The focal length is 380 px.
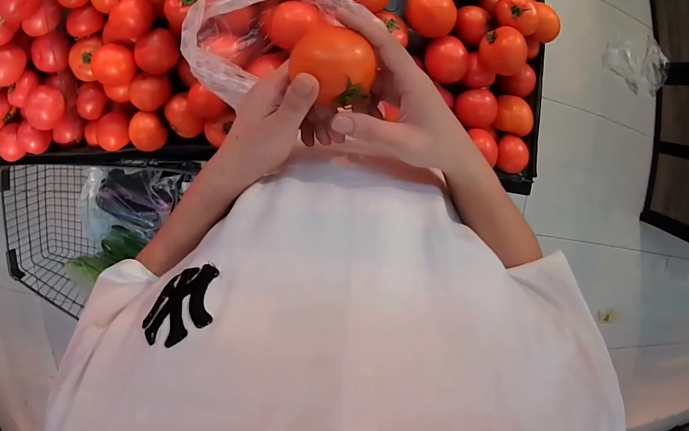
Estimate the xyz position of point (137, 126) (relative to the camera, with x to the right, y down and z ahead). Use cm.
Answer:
(-28.8, -13.2, 47.2)

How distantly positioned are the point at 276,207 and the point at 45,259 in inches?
45.24

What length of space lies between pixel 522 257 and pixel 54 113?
0.690 m

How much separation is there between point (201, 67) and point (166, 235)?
177 mm

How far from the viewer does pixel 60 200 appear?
101.2 centimetres

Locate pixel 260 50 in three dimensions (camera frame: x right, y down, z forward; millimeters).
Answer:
(-101, -212, 446)

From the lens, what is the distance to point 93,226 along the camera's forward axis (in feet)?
3.465

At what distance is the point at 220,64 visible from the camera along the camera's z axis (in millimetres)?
355

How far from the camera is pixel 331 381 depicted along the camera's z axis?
189mm

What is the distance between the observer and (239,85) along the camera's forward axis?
34.9 centimetres

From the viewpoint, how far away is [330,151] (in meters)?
0.362

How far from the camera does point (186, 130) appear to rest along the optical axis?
503 mm

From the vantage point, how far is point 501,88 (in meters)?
0.560

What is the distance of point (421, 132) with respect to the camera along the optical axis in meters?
0.279

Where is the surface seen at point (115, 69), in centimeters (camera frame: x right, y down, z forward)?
(-29.8, -20.4, 41.7)

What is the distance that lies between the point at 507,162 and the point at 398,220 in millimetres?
347

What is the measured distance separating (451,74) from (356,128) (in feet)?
0.887
